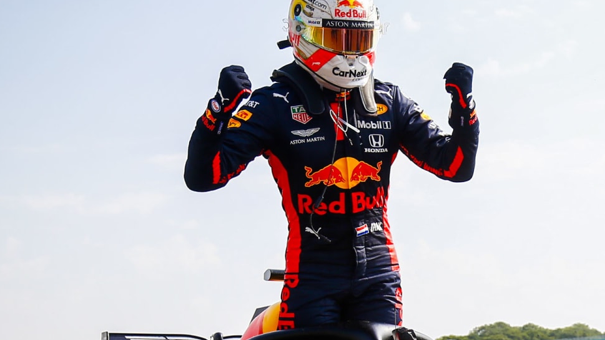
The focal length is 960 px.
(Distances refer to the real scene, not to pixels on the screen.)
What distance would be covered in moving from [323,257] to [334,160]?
449 mm

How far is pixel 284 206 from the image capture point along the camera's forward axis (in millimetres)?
4481

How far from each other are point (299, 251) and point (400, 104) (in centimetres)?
92

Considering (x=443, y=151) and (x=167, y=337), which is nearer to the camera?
(x=443, y=151)

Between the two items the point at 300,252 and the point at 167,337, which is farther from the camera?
the point at 167,337

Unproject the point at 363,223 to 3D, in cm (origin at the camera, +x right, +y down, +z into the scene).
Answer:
(27, 24, 430)

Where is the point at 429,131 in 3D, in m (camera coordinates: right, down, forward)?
(0.61, -0.19, 4.64)

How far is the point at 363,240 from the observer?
4.25 metres

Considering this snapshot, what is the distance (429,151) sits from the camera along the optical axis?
4.62 metres

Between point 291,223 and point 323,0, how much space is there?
104cm

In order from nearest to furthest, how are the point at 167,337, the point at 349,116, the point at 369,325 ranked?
1. the point at 369,325
2. the point at 349,116
3. the point at 167,337

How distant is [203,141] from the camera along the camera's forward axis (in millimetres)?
4155

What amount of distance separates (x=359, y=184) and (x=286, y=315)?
687 millimetres

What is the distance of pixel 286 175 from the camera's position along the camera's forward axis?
4.44m

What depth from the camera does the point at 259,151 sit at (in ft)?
14.6

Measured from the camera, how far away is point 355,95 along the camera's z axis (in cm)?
456

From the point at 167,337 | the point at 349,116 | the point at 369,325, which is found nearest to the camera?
the point at 369,325

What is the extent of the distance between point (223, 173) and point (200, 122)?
27 cm

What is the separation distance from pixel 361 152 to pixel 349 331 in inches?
37.4

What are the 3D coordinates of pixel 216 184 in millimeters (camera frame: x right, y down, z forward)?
(-378, 64, 4304)

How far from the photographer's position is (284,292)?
422 cm

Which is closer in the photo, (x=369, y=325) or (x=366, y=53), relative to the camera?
(x=369, y=325)

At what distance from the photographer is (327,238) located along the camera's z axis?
4.24 metres
